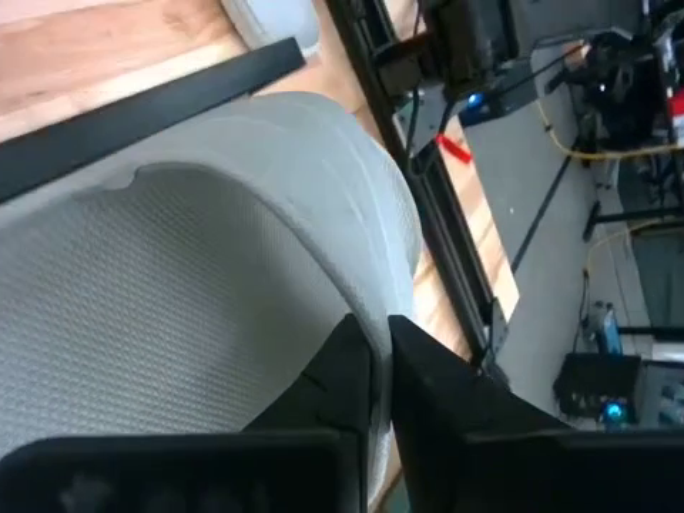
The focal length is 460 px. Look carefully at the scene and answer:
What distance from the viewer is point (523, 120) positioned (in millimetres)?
3226

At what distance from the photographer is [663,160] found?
377.0cm

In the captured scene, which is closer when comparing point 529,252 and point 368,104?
point 368,104

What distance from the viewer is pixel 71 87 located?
0.272m

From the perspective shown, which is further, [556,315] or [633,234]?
[633,234]

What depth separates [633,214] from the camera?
13.270 feet

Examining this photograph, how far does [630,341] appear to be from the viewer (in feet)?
12.586

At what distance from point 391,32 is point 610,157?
13.333ft

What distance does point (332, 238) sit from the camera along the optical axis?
99mm

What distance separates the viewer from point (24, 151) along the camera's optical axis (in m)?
0.096

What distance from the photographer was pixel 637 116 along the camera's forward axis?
3.693m

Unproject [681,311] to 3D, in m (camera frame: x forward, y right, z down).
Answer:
(4.118, 3.054, 0.493)

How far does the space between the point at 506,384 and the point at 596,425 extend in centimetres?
316.9

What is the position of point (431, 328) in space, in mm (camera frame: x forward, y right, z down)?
(542, 104, 84)

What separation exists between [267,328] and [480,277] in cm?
50.9

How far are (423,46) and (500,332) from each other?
15.11 inches

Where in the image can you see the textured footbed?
(103, 328)

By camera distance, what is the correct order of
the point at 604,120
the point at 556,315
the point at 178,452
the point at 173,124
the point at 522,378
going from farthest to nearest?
the point at 604,120 → the point at 556,315 → the point at 522,378 → the point at 173,124 → the point at 178,452
